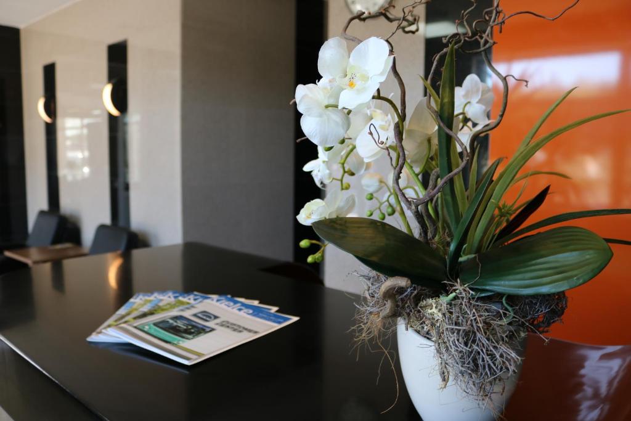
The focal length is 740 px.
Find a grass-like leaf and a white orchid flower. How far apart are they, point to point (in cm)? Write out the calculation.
Grass-like leaf: pixel (468, 219), depth ≈ 93.2 cm
White orchid flower: pixel (355, 69), depth ≈ 91.2 cm
Difference in the image plane ≈ 23.4 cm
Depth difference = 93.2 - 91.2 = 2.0 cm
Straight-line distance = √(difference in the image plane² + depth difference²) = √(23.4² + 2.0²) = 23.5 cm
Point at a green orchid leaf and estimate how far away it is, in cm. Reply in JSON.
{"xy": [447, 138], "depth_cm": 94.3}
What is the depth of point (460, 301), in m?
0.925
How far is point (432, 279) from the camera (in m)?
0.956
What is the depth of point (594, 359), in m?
1.195
